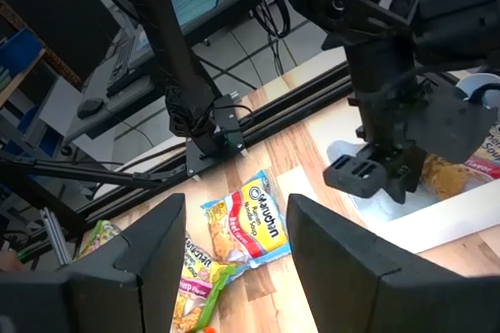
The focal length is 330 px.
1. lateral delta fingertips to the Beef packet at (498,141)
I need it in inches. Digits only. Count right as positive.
11.0
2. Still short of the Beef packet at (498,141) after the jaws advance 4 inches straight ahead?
Yep
